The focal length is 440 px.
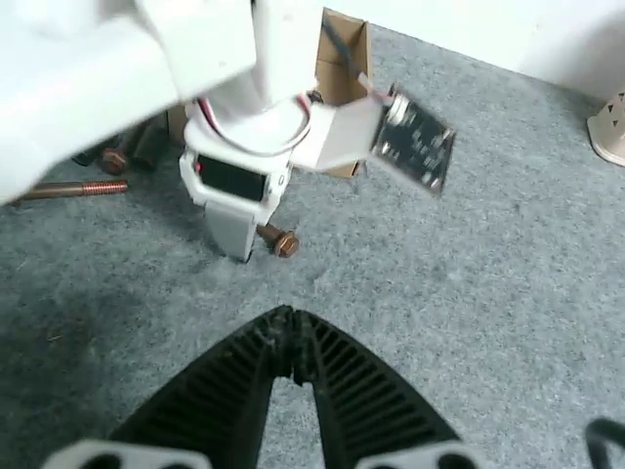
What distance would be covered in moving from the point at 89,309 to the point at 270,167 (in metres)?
0.154

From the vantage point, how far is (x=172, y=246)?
291 millimetres

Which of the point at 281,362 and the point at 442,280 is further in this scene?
the point at 442,280

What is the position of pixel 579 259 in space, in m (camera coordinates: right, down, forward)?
(0.223, 0.021, 0.386)

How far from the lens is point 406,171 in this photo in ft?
0.523

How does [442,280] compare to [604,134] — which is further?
[604,134]

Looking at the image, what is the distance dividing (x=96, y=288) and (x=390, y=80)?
0.341 m

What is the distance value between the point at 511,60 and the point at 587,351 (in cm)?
35.5

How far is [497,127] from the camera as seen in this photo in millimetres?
462

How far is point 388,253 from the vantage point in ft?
1.094

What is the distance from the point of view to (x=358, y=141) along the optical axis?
166mm

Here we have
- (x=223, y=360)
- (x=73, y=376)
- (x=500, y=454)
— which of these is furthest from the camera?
(x=500, y=454)

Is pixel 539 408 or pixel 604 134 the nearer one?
pixel 539 408

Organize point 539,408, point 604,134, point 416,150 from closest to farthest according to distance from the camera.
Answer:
1. point 416,150
2. point 539,408
3. point 604,134

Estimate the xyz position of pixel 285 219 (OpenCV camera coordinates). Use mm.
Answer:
(-29, -12, 326)

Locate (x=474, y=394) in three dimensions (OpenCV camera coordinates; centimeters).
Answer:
(9.8, 10.4, 28.9)

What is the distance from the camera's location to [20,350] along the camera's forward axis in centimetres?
23.6

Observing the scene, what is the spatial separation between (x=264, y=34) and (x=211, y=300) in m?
0.182

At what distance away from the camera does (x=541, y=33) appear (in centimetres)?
49.7

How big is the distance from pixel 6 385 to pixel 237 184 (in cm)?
16.3

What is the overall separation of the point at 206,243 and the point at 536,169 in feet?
1.087

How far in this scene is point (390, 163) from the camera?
15.8 centimetres

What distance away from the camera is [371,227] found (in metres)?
0.344
